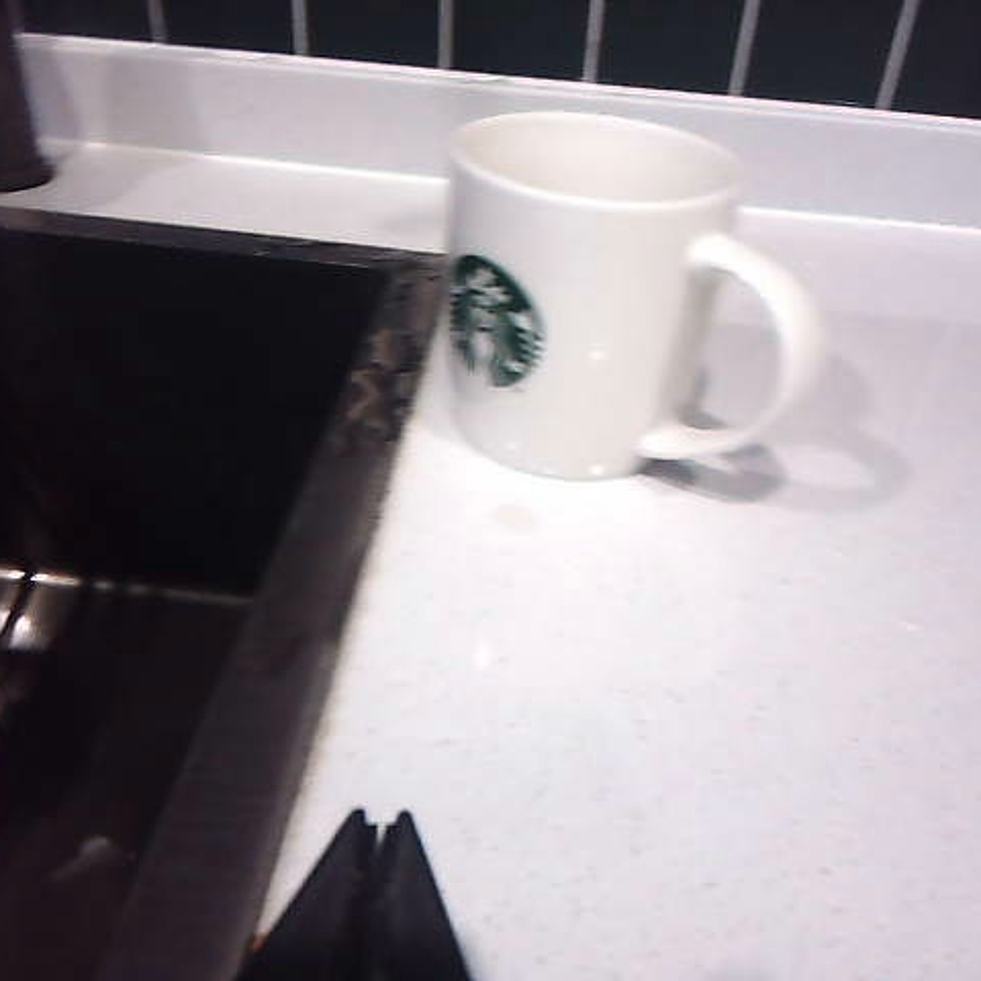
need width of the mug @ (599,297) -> 101 millimetres
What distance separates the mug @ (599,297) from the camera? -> 251 millimetres
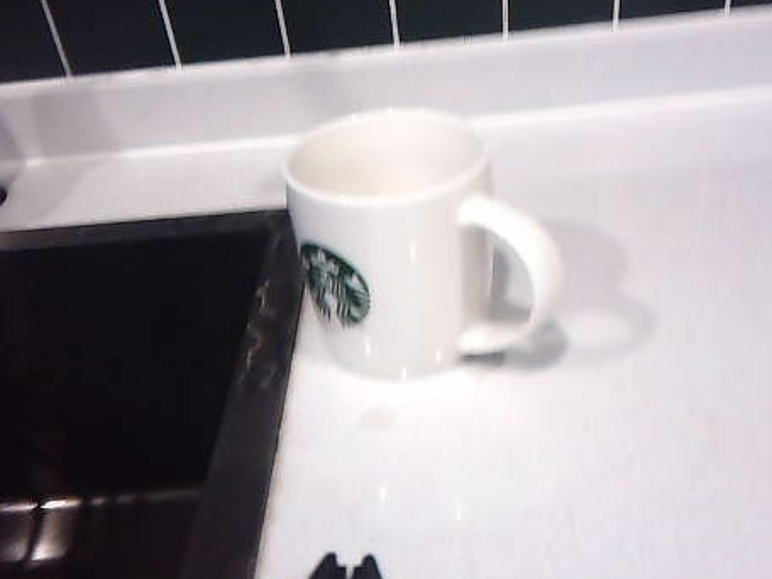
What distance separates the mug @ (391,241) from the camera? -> 289 millimetres
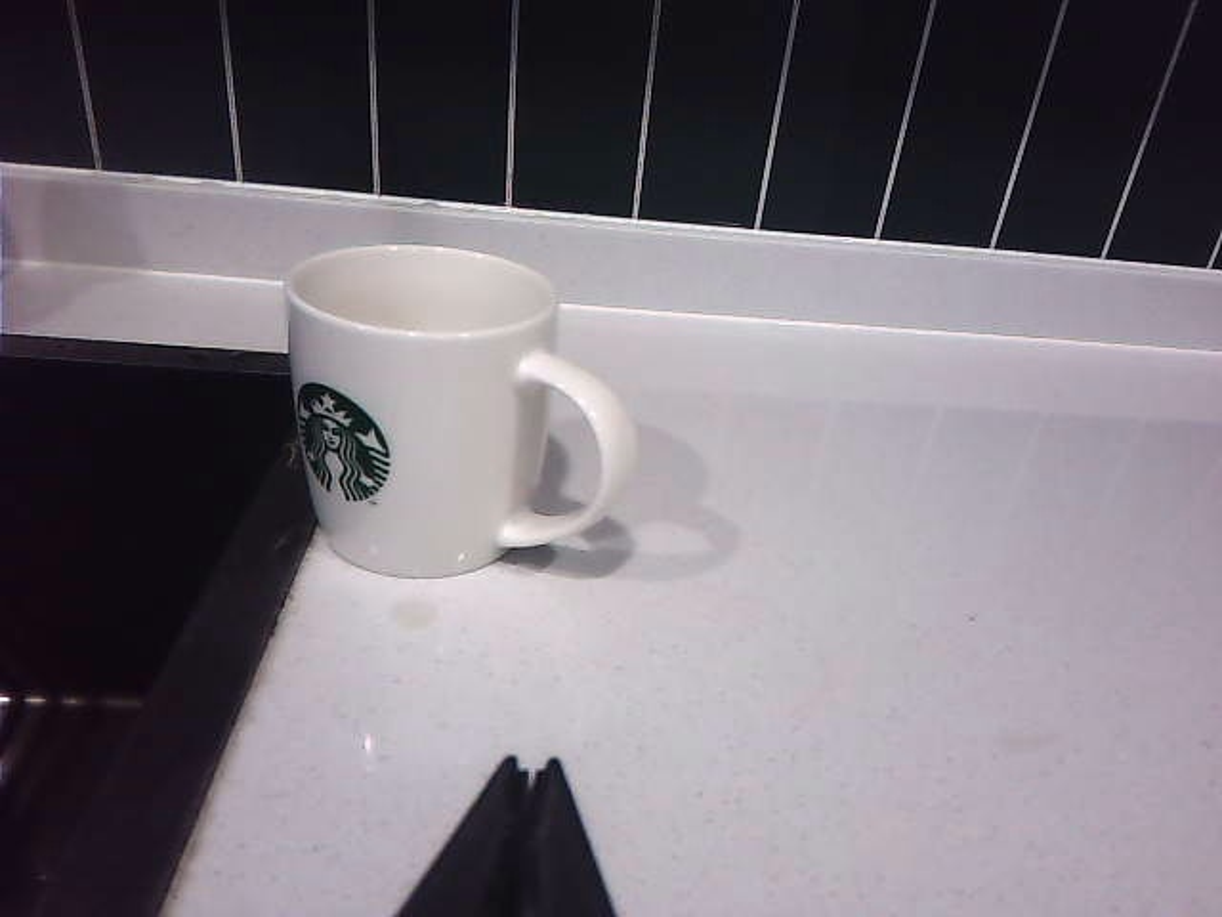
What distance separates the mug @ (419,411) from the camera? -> 262 millimetres
